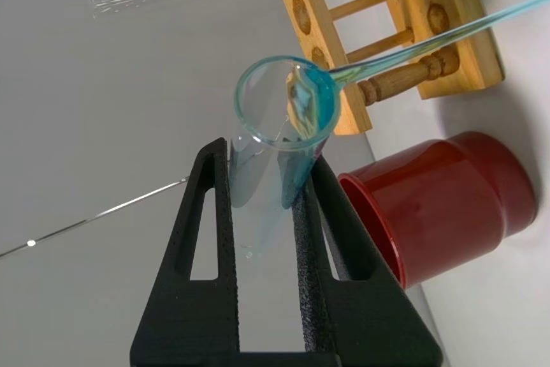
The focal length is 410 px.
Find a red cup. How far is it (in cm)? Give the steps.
Position in the image: (443, 198)
Endpoints: (418, 144), (469, 260)
Size in pixels = √((469 - 418)² + (260 - 144)²) = 127 px
Real size ≈ 7.5 cm
Depth = focal length · real size / size in pixels = 410 · 7.5 / 127 = 24.2 cm
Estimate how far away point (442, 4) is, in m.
0.227
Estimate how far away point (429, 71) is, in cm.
23.3
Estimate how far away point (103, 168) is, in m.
0.429
